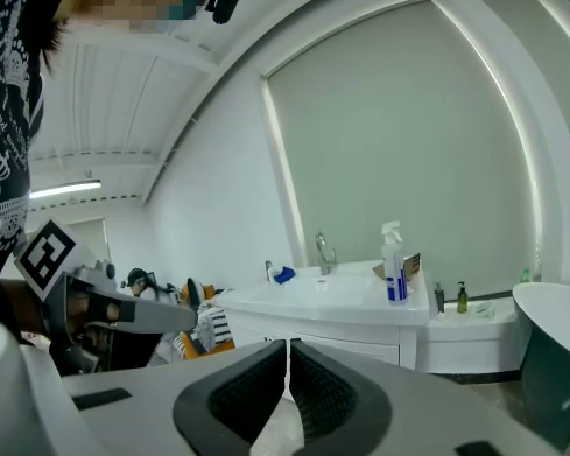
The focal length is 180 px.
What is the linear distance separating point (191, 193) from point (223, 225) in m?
0.811

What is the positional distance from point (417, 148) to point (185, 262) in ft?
9.596

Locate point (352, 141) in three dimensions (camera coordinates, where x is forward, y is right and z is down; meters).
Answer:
(1.066, 0.435, -0.575)

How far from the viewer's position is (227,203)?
1.613 metres

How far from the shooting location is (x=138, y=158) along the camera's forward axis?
7.618ft

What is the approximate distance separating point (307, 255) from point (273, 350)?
1.271 m

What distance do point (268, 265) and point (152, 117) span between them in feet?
7.911

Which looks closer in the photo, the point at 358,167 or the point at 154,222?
the point at 358,167

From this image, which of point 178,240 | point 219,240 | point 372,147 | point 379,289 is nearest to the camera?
point 379,289

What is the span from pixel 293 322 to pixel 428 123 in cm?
128.7

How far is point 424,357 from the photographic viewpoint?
0.665 meters

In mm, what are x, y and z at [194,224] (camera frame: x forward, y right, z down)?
(2098, -1156, -66)

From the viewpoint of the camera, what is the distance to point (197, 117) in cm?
193.1

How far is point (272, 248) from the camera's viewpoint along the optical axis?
1311 millimetres

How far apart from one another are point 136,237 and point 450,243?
16.638 feet

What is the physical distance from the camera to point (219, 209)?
1.705 metres

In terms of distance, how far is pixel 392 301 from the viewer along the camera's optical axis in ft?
1.464

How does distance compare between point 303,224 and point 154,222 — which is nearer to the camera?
point 303,224

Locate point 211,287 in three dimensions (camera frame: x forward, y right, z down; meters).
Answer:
(1.740, -0.804, 0.629)

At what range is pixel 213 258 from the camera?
1.859m

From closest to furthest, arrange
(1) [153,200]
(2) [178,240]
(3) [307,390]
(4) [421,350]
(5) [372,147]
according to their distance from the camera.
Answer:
(3) [307,390]
(4) [421,350]
(5) [372,147]
(2) [178,240]
(1) [153,200]

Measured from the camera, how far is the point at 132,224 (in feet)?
11.001
